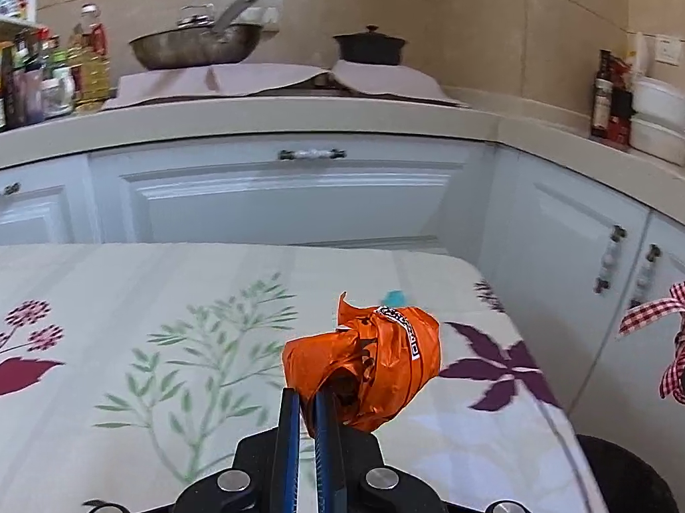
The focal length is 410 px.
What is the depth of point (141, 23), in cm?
90.8
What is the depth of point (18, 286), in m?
0.42
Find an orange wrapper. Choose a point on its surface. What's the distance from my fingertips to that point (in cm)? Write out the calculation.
Where the fingertips would meet: pixel (305, 404), depth ≈ 13.1 cm
Orange wrapper: pixel (379, 355), depth ≈ 10.9 cm
Forward = object depth - fingertip depth = 10.9 - 13.1 = -2.2 cm
Right of the fingertips ≈ 2.0 cm
Down from the fingertips ≈ -1.9 cm
Straight-line distance = √(forward² + right² + down²) = √((-2.2)² + 2.0² + (-1.9)²) = 3.5 cm
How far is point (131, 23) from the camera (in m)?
0.90
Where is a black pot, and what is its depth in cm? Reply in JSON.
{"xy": [372, 46], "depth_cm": 84.0}
